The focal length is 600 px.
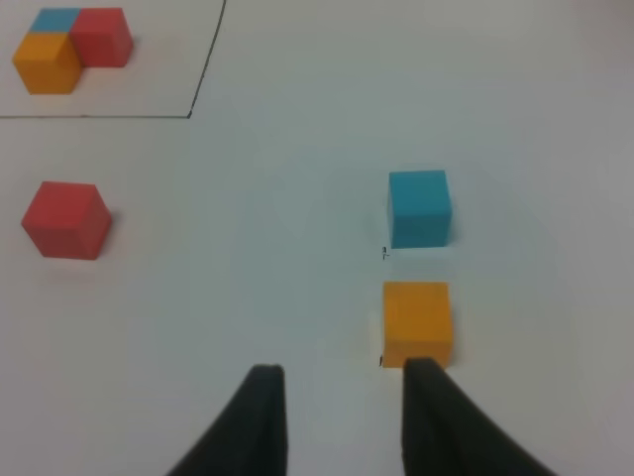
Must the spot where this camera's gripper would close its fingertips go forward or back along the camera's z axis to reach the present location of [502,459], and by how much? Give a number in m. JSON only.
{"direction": "back", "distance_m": 0.039}

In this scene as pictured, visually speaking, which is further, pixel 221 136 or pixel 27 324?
pixel 221 136

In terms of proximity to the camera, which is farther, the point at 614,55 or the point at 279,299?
the point at 614,55

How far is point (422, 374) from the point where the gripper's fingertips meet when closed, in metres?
0.021

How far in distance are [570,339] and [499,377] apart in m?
0.056

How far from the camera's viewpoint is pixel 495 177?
48.5 centimetres

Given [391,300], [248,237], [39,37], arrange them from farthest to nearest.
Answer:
[39,37] > [248,237] > [391,300]

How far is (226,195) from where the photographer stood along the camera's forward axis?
0.484 metres

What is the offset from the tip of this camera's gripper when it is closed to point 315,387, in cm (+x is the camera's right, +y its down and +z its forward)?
(-0.5, 6.3, 25.8)

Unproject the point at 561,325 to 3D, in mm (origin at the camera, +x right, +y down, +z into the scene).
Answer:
(159, 57, 400)

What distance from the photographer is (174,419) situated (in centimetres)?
36.9

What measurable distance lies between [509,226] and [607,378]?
127mm

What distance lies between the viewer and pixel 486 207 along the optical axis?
465 mm

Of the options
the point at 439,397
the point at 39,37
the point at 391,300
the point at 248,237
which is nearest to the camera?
the point at 439,397

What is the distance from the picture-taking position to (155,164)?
509 millimetres

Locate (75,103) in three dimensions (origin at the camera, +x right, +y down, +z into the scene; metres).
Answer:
(-0.224, -0.125, 0.561)

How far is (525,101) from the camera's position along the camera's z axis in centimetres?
54.0

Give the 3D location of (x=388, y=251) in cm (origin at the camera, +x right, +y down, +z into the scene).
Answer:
(5.1, 0.9, 44.3)

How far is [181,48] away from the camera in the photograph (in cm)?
61.1

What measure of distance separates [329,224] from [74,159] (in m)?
0.229

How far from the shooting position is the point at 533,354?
388mm

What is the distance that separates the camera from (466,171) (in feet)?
1.610

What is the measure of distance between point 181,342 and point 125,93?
0.912 feet

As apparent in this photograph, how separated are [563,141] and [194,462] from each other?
491mm

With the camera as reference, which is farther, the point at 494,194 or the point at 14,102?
the point at 14,102

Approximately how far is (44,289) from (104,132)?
0.542ft

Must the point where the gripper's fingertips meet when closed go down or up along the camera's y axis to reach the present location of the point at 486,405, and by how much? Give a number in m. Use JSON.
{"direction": "down", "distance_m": 0.071}
